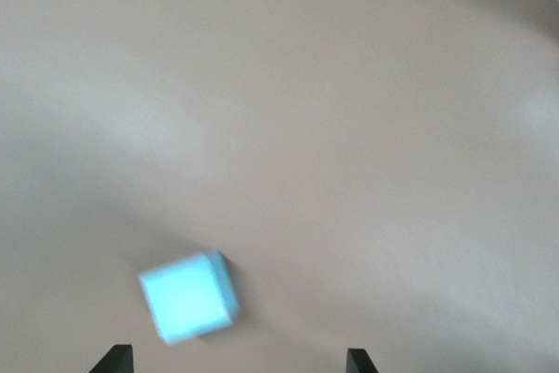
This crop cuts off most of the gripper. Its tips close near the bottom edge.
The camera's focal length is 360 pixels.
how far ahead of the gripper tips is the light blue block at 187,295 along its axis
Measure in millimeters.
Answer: approximately 148 millimeters
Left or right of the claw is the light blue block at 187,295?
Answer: left
